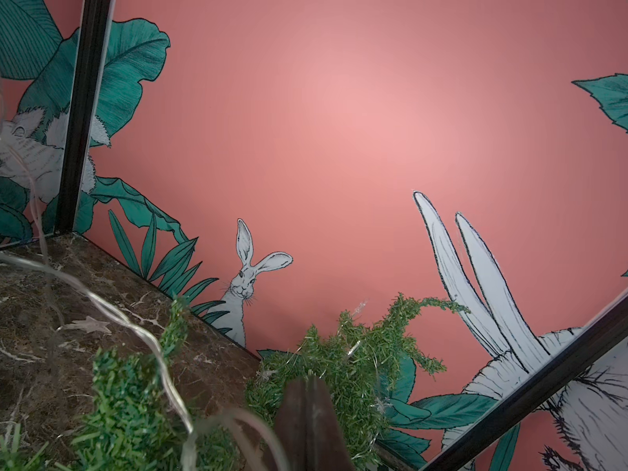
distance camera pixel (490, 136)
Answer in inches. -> Depth: 20.6 in.
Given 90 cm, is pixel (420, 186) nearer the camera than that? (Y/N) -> Y
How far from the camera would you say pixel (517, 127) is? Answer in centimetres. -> The depth is 51.3 cm.
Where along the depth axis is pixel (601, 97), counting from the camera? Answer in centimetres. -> Its depth is about 48.2 cm.
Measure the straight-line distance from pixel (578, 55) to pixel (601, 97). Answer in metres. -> Approximately 0.077 m.
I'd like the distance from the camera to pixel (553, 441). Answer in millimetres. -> I'd estimate 519 mm.
